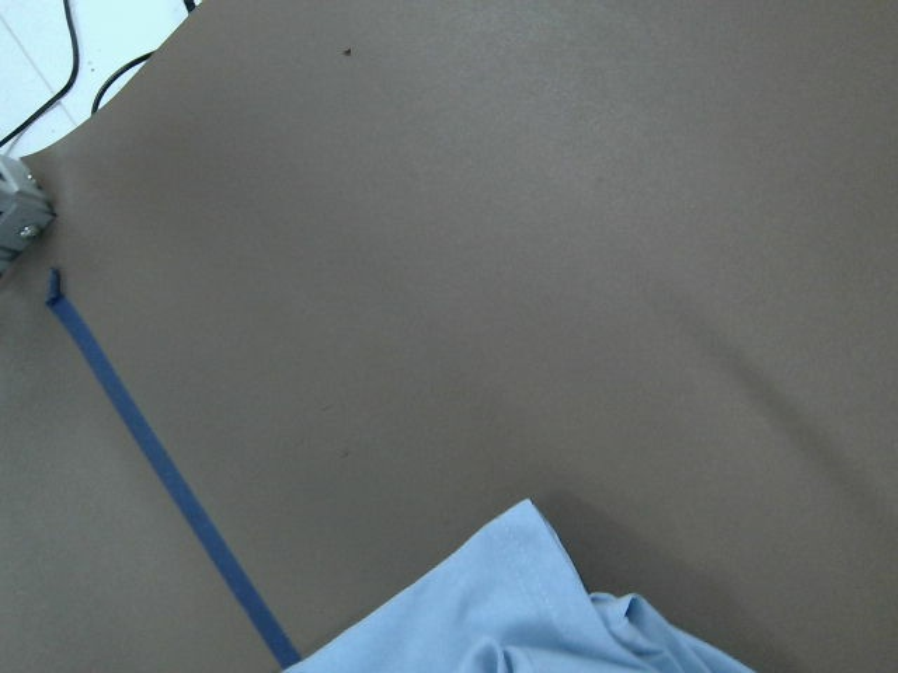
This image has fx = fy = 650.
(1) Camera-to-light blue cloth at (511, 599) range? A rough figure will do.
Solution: 24 cm
